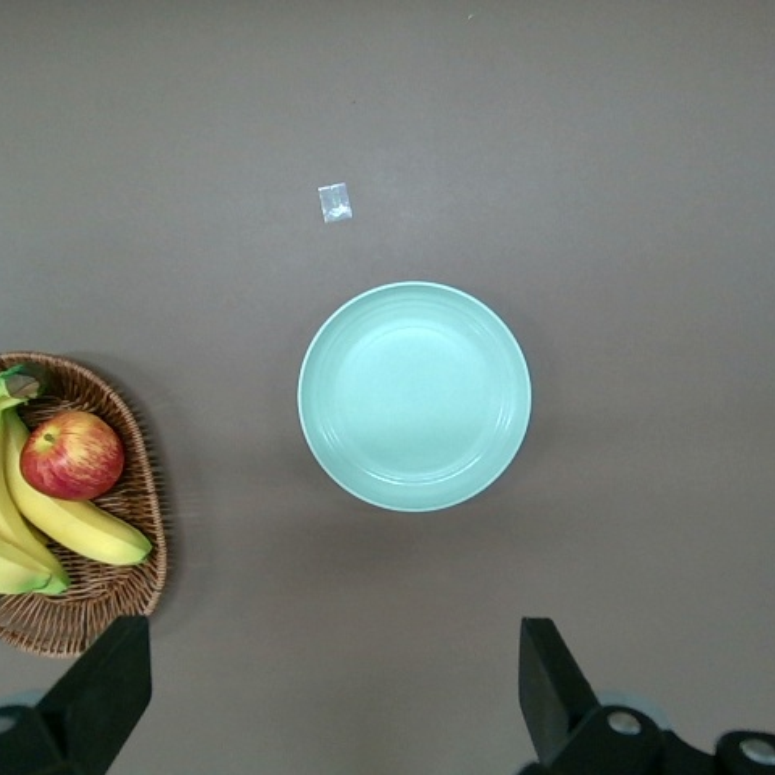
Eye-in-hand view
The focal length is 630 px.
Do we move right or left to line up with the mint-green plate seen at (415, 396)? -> right
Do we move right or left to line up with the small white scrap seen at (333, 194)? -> left
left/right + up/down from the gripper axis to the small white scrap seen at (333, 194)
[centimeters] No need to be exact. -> left: 3 centimeters, up: 20 centimeters
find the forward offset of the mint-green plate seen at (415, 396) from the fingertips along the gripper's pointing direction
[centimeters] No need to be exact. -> 39 centimeters
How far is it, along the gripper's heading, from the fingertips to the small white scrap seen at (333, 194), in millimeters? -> 387 millimeters
